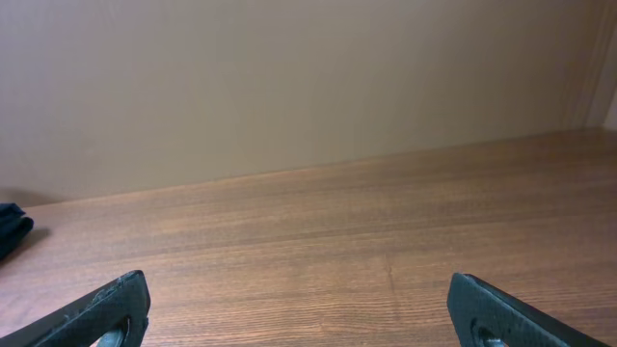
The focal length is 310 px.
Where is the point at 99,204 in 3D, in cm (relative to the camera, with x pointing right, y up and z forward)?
(-41.3, -6.5, 62.2)

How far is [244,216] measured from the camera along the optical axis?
49.5 centimetres

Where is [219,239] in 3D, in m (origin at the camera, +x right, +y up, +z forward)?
(-0.124, -0.096, 0.448)

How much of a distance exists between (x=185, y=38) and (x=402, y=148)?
43.5 cm

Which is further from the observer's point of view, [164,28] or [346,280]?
[164,28]

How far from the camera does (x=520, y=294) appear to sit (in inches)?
11.50

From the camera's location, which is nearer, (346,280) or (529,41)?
(346,280)

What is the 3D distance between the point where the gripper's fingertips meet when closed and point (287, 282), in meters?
0.275

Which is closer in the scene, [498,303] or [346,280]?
[498,303]

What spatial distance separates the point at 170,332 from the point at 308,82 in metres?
0.421

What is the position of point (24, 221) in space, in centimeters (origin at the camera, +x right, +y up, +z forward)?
(-48.6, -8.4, 53.5)

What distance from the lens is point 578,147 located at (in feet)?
1.735

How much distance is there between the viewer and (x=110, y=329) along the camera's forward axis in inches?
2.97

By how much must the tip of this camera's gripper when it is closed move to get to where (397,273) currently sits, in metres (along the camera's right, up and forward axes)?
(0.100, -0.075, 0.246)

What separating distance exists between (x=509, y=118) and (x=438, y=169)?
0.594 ft

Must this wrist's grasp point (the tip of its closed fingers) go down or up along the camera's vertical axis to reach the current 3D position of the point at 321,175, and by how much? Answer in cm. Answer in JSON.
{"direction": "up", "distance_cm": 2.8}

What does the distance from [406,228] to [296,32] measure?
35.3cm

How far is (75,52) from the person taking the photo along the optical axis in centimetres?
53.0

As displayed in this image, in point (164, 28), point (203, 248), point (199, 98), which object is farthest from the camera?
point (199, 98)

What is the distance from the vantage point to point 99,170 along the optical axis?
636 mm

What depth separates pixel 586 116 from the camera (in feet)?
1.873

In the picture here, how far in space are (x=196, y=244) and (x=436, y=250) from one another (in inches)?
12.62

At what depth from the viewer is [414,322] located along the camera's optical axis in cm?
28.4

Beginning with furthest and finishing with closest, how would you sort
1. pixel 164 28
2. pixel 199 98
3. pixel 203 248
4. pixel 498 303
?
pixel 199 98
pixel 164 28
pixel 203 248
pixel 498 303

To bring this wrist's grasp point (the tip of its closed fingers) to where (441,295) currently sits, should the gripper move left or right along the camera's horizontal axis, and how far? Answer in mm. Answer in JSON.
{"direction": "right", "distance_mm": 133}

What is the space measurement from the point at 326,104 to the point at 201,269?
0.345 m

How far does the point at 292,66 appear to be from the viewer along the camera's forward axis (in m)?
0.537
